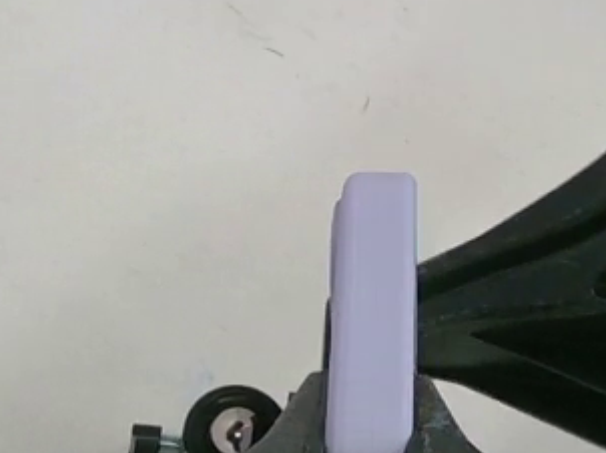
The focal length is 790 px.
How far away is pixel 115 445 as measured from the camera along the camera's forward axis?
35.7 cm

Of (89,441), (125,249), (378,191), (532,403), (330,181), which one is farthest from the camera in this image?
(330,181)

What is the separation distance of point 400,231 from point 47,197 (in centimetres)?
32.7

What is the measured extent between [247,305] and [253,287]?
0.41 inches

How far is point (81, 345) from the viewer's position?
37.8 cm

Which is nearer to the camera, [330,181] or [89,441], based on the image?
[89,441]

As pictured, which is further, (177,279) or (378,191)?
(177,279)

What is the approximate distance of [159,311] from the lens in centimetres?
39.2

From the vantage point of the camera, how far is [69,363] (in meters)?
0.374

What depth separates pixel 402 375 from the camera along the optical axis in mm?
109

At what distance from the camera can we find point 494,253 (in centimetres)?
19.2

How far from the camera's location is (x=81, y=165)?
42.7cm

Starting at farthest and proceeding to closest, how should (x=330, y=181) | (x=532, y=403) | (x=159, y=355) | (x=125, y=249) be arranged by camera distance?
(x=330, y=181) > (x=125, y=249) > (x=159, y=355) > (x=532, y=403)

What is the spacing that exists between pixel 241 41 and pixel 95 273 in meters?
0.171

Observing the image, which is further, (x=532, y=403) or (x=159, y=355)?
(x=159, y=355)

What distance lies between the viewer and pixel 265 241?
41.8 cm

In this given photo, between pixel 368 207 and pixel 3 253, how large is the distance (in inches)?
12.34

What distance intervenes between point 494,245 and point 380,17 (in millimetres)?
341

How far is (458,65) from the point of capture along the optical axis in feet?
1.627

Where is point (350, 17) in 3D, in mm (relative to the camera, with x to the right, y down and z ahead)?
(30, -129, 503)

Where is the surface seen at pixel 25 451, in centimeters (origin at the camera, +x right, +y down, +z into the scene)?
(-12.3, 10.0, 35.1)

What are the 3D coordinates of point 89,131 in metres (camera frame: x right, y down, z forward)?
(-0.113, -0.050, 0.438)

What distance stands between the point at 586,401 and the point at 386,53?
33.6 centimetres
